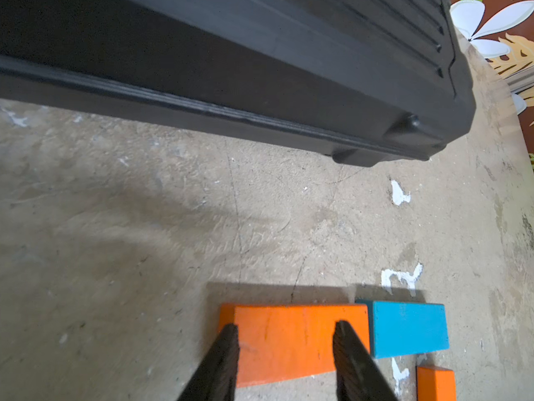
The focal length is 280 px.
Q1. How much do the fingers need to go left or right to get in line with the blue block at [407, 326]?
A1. It's 3.0 inches right.

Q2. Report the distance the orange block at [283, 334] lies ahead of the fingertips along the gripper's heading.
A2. Roughly 0.9 inches.

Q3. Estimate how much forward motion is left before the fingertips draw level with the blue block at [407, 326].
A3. Estimated 2.4 inches.

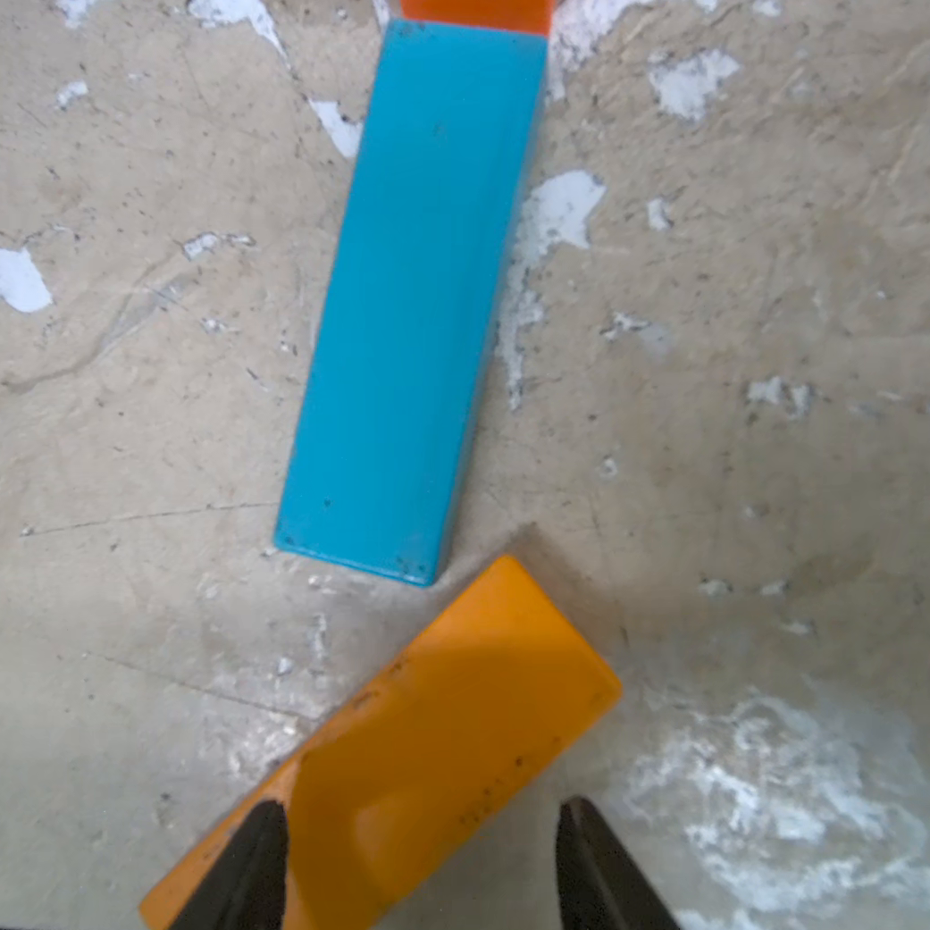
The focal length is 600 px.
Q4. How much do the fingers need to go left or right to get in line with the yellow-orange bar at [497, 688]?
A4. It's 0.5 inches right.

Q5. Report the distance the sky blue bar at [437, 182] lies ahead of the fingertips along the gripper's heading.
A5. Roughly 2.1 inches.

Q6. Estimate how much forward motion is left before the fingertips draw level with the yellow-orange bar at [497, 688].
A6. Estimated 0.6 inches.

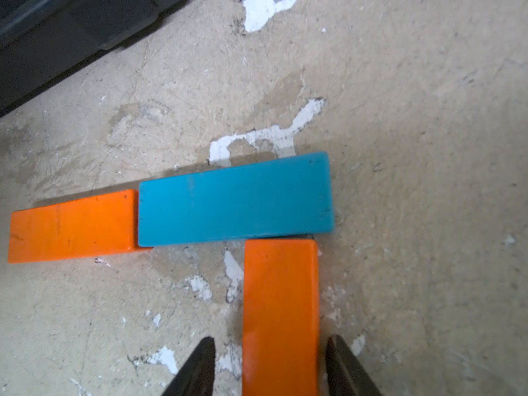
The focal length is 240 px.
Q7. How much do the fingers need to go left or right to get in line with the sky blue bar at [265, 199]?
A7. It's 0.1 inches left.

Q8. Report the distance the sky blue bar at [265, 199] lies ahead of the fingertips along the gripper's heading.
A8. Roughly 1.1 inches.

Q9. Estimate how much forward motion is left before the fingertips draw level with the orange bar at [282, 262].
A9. Estimated 0.5 inches.

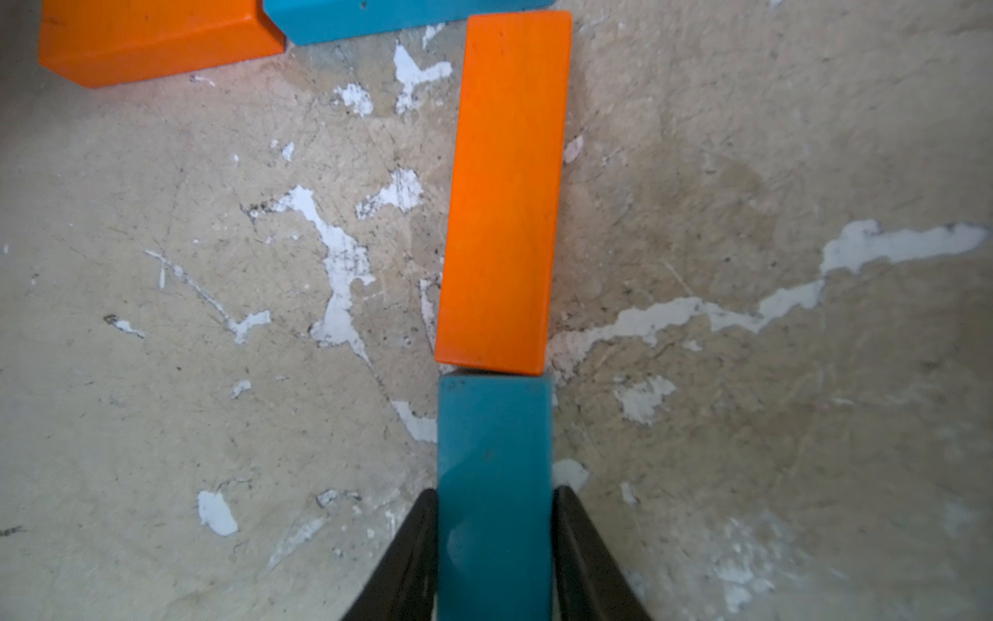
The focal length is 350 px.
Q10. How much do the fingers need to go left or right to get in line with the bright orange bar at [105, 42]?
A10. It's 5.3 inches left.

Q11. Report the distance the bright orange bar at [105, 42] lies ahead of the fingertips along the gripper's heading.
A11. Roughly 3.2 inches.

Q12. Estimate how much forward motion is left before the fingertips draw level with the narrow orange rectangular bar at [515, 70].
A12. Estimated 1.8 inches.

